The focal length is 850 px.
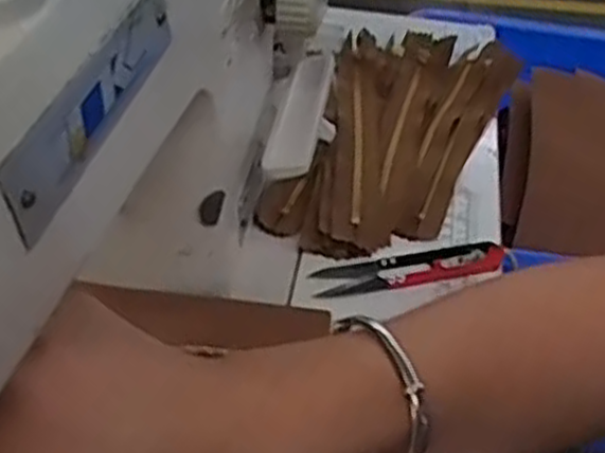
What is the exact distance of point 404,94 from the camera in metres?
0.558

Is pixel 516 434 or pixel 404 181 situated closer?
pixel 516 434

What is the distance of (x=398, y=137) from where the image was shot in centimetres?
52.5

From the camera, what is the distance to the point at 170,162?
36.1cm

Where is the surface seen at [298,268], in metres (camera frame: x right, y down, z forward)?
(-0.002, 0.022, 0.452)

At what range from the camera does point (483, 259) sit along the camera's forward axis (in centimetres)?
45.2

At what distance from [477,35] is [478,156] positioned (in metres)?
0.136

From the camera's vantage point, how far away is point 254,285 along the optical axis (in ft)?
1.442

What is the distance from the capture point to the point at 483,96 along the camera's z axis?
0.565 metres

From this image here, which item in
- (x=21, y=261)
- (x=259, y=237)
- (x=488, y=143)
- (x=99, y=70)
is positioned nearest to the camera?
(x=21, y=261)

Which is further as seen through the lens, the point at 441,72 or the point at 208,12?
the point at 441,72

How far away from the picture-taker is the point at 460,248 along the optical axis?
18.18 inches

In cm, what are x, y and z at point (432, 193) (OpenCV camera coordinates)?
(7.7, -2.0, 49.8)

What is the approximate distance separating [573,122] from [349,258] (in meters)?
0.341

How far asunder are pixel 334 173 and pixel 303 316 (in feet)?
0.389

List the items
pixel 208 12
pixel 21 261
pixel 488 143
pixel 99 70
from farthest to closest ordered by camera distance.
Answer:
1. pixel 488 143
2. pixel 208 12
3. pixel 99 70
4. pixel 21 261

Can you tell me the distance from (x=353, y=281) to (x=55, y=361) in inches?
8.62

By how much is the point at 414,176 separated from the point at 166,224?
0.571ft

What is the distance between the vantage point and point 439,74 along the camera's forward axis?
1.898 feet

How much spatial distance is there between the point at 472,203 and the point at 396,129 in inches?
2.88

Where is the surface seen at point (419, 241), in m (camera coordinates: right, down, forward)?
(0.065, 0.008, 0.466)

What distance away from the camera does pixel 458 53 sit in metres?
0.598

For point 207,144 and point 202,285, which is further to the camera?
point 202,285
